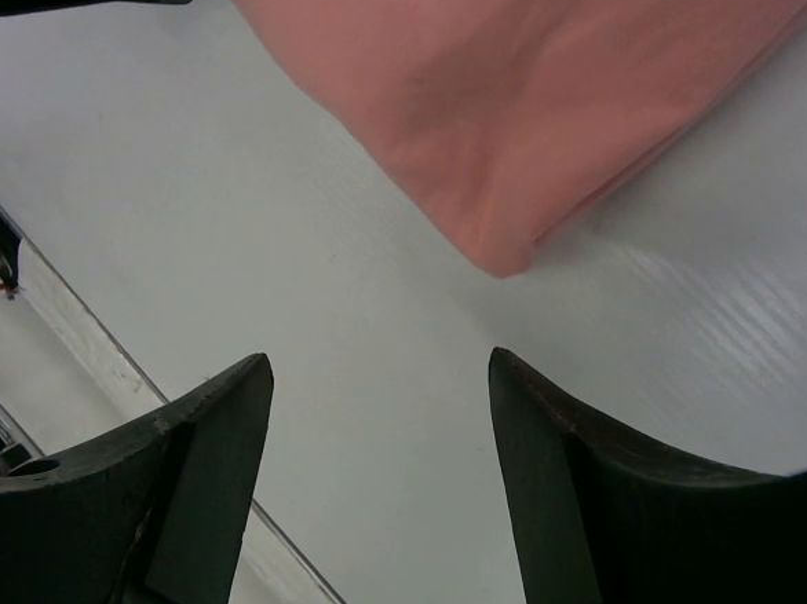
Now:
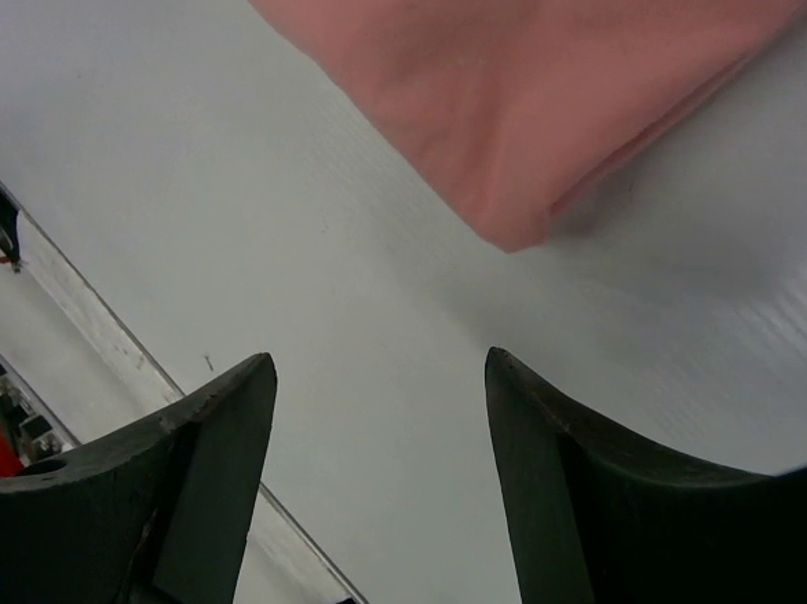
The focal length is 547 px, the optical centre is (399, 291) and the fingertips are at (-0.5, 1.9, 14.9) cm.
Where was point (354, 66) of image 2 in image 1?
[371, 125]
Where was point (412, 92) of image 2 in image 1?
[419, 147]
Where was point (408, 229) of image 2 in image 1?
[408, 258]
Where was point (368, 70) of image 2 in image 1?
[383, 129]
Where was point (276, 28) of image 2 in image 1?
[302, 89]
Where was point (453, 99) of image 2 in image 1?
[453, 154]
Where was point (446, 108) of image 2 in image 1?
[447, 160]
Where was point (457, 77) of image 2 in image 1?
[457, 137]
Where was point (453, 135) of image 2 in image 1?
[452, 183]
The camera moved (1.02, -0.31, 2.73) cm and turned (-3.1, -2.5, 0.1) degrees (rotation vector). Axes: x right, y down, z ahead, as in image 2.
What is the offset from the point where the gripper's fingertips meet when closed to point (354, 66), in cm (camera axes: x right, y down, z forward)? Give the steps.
In image 1: (371, 125)
Lens distortion: small
With the camera's turn undone = (371, 125) rotated by (3.1, 2.5, -0.1) degrees = (394, 92)
Disparity in x = 394 − 354 = 40 px
Pixels from centre = 394 − 399 = -5 px
Depth = (focal length × move right − pixels from centre × move ahead) ÷ disparity = (547 × 1.02 − (-5) × 2.73) ÷ 40 = (557.94 − (-13.65)) ÷ 40 = 571.59 ÷ 40 = 14.3 cm
Right of the camera = (x − centre x) × depth ÷ focal length = (354 − 399) × 14.3 ÷ 547 = -1.2 cm
Down from the camera = (y − centre y) × depth ÷ focal length = (66 − 291) × 14.3 ÷ 547 = -5.9 cm
From the fingertips = (right, down, depth) − fingertips = (-1.2, -5.9, 14.3) − (-0.5, 1.9, 14.9) = (-0.7, -7.8, -0.6) cm
Between the fingers? no
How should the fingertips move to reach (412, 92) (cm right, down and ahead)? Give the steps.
In image 1: (419, 147)
Lens distortion: small
With the camera's turn undone = (419, 147) rotated by (3.1, 2.5, -0.1) degrees = (443, 114)
Disparity in x = 443 − 412 = 31 px
Pixels from centre = 443 − 399 = 44 px
Depth = (focal length × move right − pixels from centre × move ahead) ÷ disparity = (547 × 1.02 − 44 × 2.73) ÷ 31 = (557.94 − 120.12) ÷ 31 = 437.82 ÷ 31 = 14.1 cm
Right of the camera = (x − centre x) × depth ÷ focal length = (412 − 399) × 14.1 ÷ 547 = 0.3 cm
Down from the camera = (y − centre y) × depth ÷ focal length = (92 − 291) × 14.1 ÷ 547 = -5.1 cm
From the fingertips = (right, down, depth) − fingertips = (0.3, -5.1, 14.1) − (-0.5, 1.9, 14.9) = (0.8, -7.0, -0.8) cm
Between the fingers? no
